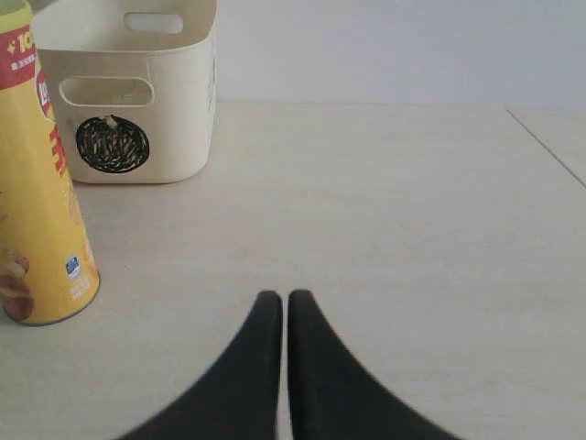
[request] distance from camera to the pale wooden tabletop at pixel (x=394, y=220)?
Options: 44.6 cm | 23.3 cm
[reply] 44.6 cm
[request] Could you tell me how far apart the pale wooden tabletop at pixel (x=394, y=220) and the spot at pixel (x=398, y=345) really are?
Options: 8.9 cm | 25.0 cm | 14.9 cm
[reply] 14.9 cm
[request] Estimate the true distance between the spot at pixel (x=330, y=424) and the spot at pixel (x=88, y=124).
Options: 42.5 cm | 20.7 cm
[reply] 42.5 cm
[request] The spot at pixel (x=104, y=360) to the spot at pixel (x=322, y=33), how far?
Options: 48.4 cm | 26.2 cm
[reply] 48.4 cm
[request] What is the depth value of the spot at pixel (x=560, y=372)?
Options: 14.6 cm | 31.3 cm
[reply] 31.3 cm
[request] How far away from the viewer does the spot at pixel (x=330, y=424) sit?
Options: 6.2 cm | 12.7 cm
[reply] 6.2 cm
